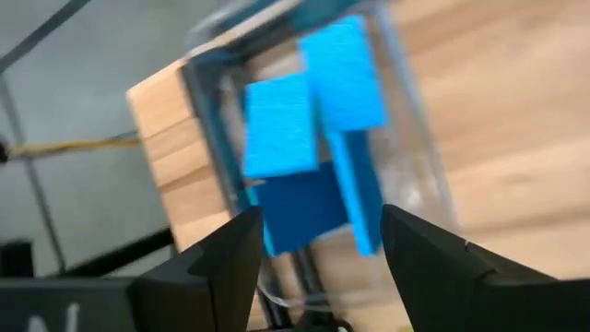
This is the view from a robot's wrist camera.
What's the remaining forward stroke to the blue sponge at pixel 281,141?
6.2 inches.

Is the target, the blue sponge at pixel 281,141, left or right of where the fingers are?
Left.

